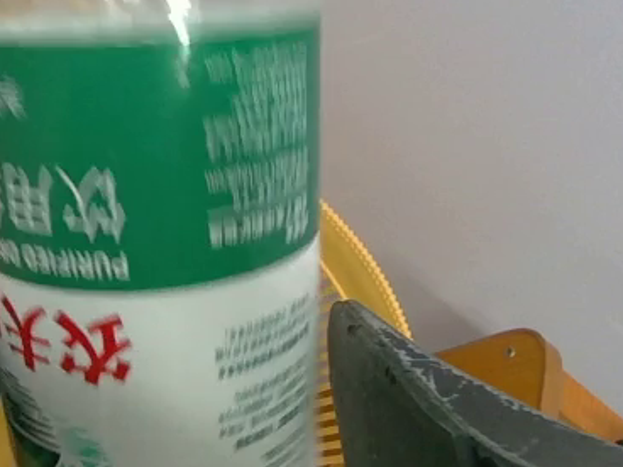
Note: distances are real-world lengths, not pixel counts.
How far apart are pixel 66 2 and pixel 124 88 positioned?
0.015 metres

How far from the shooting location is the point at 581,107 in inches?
11.57

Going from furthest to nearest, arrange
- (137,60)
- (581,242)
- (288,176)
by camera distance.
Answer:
(581,242)
(288,176)
(137,60)

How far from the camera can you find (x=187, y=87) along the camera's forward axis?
10.1cm

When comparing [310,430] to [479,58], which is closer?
[310,430]

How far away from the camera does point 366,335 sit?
0.123 meters

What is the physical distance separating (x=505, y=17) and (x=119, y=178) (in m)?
0.209

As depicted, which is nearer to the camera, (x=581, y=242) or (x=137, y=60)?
(x=137, y=60)

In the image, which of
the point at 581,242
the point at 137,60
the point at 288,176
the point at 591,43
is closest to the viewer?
the point at 137,60

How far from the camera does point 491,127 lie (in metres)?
0.310

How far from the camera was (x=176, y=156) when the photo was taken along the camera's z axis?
10.4cm

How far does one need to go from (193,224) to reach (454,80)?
0.211 m

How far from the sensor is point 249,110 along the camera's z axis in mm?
108

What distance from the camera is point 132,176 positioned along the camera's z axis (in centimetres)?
10.4

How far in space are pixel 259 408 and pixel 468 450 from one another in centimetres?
5.2

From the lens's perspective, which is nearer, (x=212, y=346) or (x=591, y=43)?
(x=212, y=346)

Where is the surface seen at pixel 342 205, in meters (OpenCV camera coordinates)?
(0.014, -0.014, 0.366)

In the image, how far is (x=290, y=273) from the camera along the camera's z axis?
0.408 ft

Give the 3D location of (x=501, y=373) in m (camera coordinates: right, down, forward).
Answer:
(0.081, 0.060, 0.336)

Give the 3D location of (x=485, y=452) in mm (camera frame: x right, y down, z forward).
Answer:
(17, 22, 79)

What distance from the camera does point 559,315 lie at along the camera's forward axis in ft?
1.268

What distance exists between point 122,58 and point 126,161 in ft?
0.049

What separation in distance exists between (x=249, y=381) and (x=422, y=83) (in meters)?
0.206
